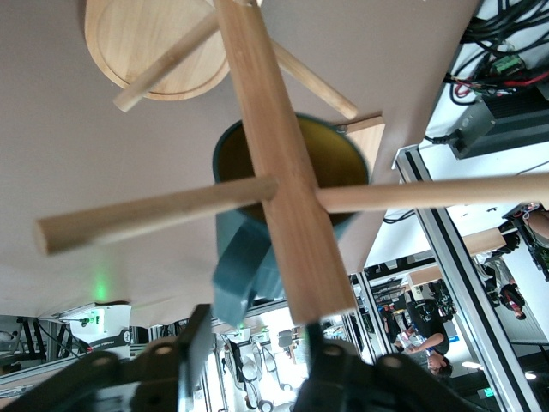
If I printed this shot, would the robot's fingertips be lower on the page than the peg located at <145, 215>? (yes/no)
yes
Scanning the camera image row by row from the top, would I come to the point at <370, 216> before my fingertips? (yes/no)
yes
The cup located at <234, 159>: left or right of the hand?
left
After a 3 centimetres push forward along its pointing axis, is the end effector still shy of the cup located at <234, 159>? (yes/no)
no
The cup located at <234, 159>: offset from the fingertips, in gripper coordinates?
1.2 centimetres to the left / 8.7 centimetres up / 1.7 centimetres forward
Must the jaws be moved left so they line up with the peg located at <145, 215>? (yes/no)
yes
